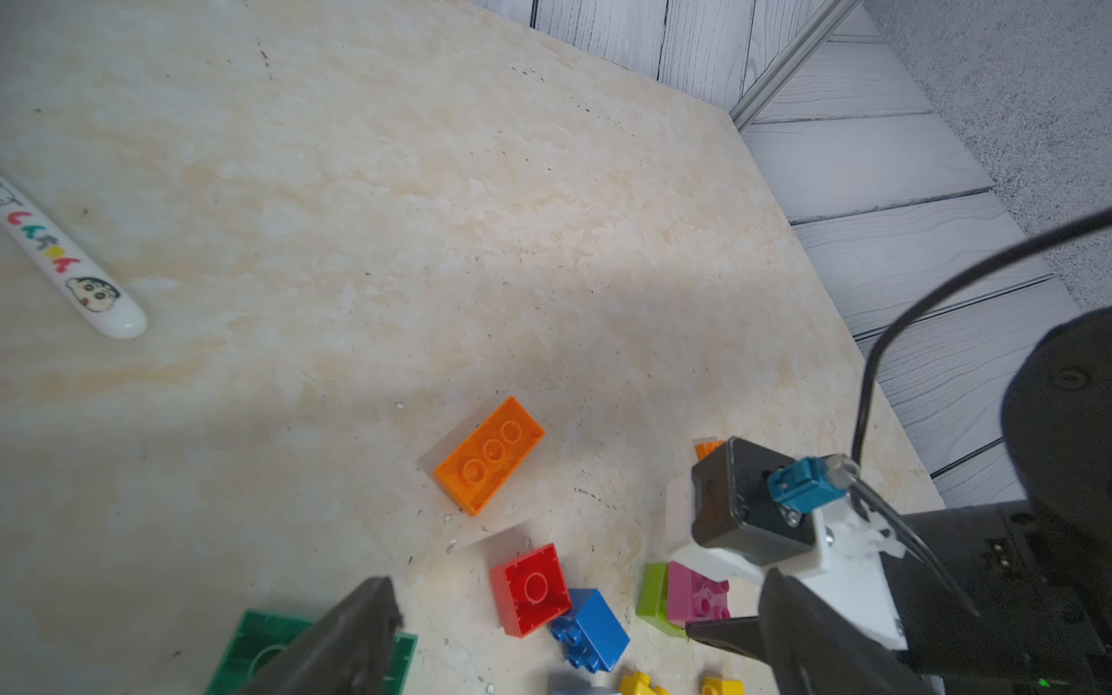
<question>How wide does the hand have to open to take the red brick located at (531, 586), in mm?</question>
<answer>Somewhere near 36 mm.</answer>
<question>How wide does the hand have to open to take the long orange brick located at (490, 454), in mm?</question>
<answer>Somewhere near 31 mm.</answer>
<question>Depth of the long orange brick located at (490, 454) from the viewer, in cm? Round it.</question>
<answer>Its depth is about 22 cm.</answer>
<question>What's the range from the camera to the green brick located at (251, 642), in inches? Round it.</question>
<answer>Roughly 6 in from the viewpoint.</answer>
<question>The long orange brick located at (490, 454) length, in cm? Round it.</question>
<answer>close to 6 cm</answer>
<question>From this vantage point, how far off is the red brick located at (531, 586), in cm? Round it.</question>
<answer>The depth is 20 cm.</answer>
